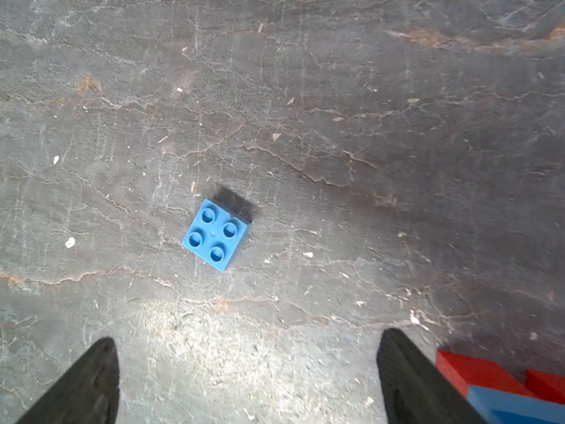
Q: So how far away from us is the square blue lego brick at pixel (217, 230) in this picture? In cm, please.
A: 21.1 cm
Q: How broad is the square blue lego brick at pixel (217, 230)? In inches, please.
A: 1.2 in
